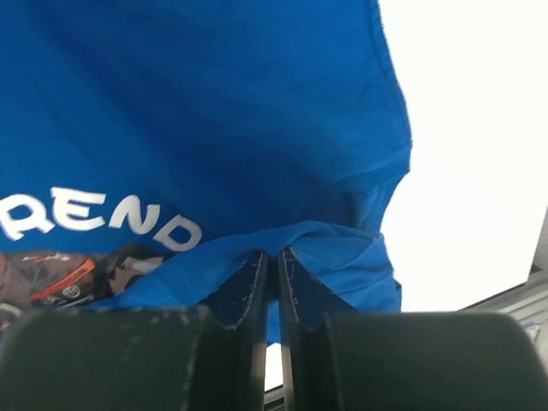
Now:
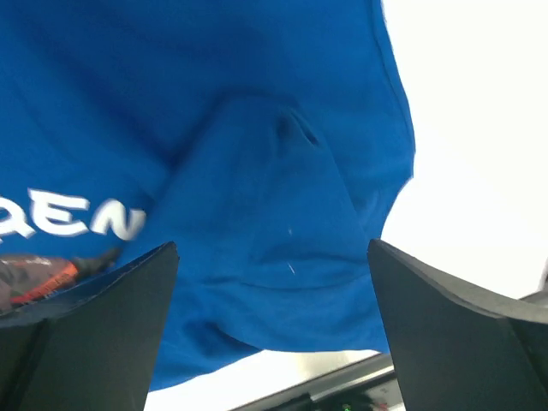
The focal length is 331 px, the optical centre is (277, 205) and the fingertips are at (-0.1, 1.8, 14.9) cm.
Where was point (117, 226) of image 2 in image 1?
[134, 221]
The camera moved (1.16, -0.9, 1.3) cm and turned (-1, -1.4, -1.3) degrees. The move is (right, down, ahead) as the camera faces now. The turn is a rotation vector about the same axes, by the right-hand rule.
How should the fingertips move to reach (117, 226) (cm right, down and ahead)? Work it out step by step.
In image 1: (134, 221)
Lens distortion: small
With the camera's turn undone = (134, 221) rotated by (1, 1.4, 1.3) degrees = (143, 212)
Shift in x = 143 - 117 = 26 px
Pixels from centre = 143 - 277 = -134 px
Depth = (focal length * move right - pixels from centre * move ahead) / shift = (331 * 1.16 - (-134) * 1.3) / 26 = (383.96 - (-174.2)) / 26 = 558.16 / 26 = 21.5 cm
Right of the camera = (x - centre x) * depth / focal length = (117 - 277) * 21.5 / 331 = -10.4 cm
Down from the camera = (y - centre y) * depth / focal length = (226 - 205) * 21.5 / 331 = 1.4 cm
Offset = (right, down, depth) - fingertips = (-10.4, 1.4, 21.5) - (-0.1, 1.8, 14.9) = (-10.3, -0.4, 6.6) cm
Between the fingers? no
